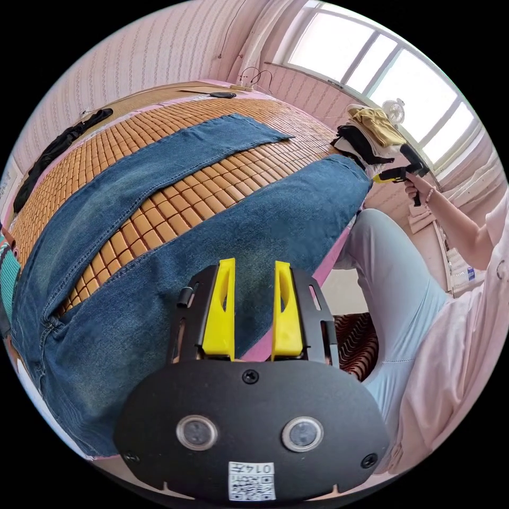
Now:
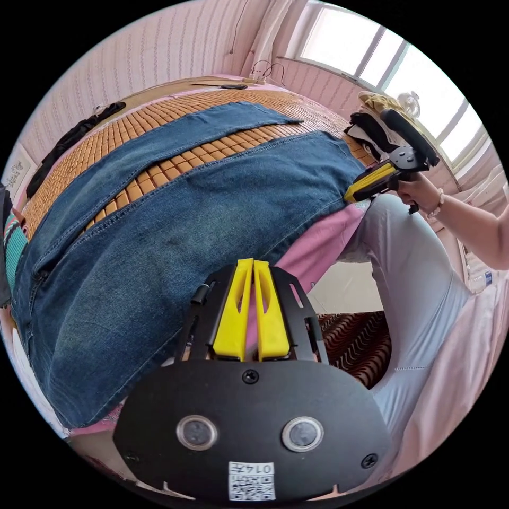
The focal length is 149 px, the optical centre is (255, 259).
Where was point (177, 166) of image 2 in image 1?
[182, 194]
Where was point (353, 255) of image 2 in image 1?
[340, 263]
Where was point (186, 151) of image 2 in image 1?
[188, 176]
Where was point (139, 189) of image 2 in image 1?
[146, 219]
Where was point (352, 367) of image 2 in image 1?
[347, 362]
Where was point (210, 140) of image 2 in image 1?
[211, 163]
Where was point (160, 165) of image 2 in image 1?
[163, 191]
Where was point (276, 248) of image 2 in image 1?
hidden
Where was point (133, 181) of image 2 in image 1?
[138, 210]
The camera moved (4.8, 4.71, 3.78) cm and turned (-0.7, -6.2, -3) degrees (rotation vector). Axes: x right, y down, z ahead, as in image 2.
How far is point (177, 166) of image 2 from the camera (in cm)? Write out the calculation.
In image 1: (182, 194)
Lens distortion: too large to triangulate
Depth by eye ≈ 25.1 cm
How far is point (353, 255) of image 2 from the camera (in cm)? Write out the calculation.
In image 1: (340, 263)
Lens distortion: too large to triangulate
Depth by eye ≈ 47.4 cm
